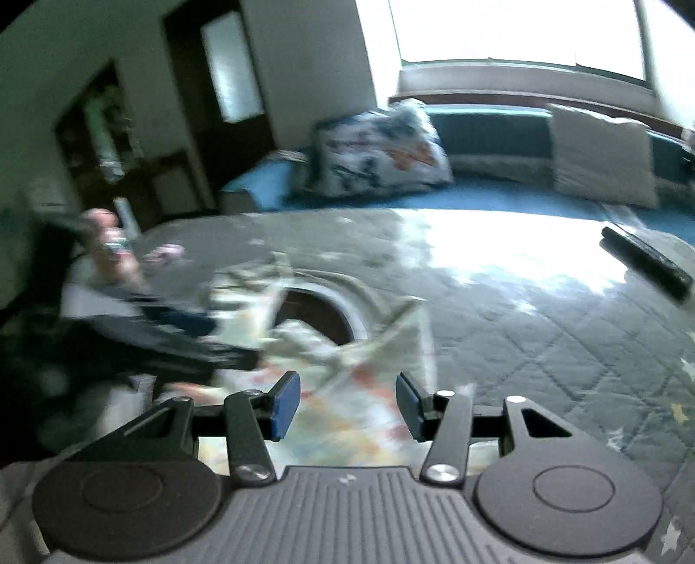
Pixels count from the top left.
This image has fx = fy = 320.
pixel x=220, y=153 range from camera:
2.462 m
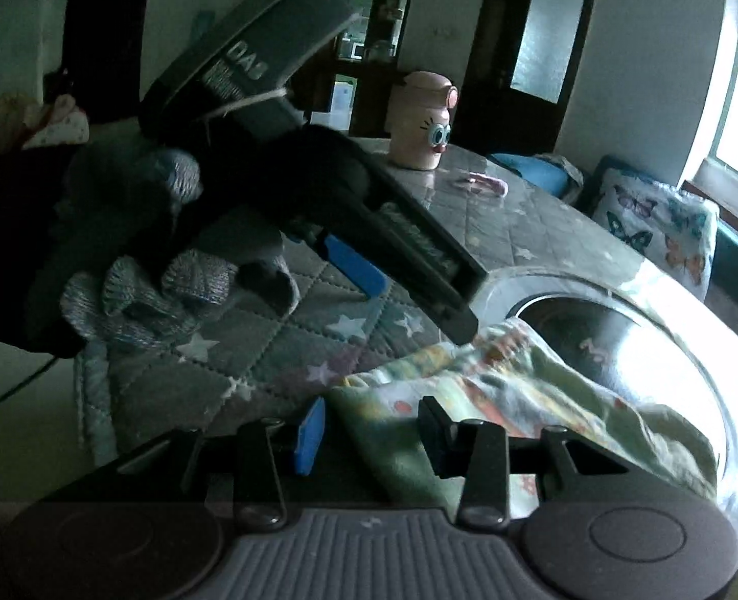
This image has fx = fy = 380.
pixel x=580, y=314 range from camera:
0.316 m
